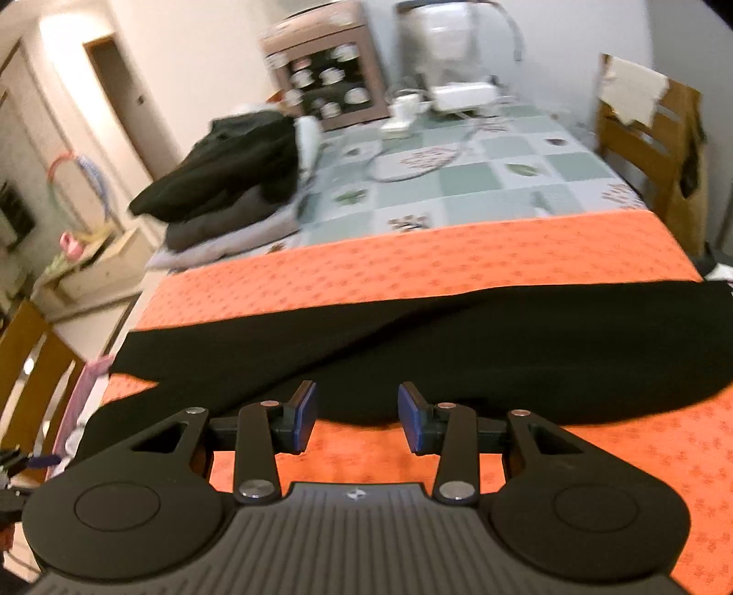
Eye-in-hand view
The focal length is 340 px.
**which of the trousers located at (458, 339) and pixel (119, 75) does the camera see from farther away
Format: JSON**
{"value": "pixel (119, 75)"}

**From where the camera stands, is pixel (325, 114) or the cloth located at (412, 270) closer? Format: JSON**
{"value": "cloth located at (412, 270)"}

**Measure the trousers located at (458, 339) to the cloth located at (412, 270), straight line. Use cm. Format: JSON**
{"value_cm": 11.7}

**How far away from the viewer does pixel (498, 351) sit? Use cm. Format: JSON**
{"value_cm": 26.6}

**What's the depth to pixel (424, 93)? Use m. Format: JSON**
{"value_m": 0.660}

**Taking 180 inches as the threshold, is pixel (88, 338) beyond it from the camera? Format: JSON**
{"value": false}

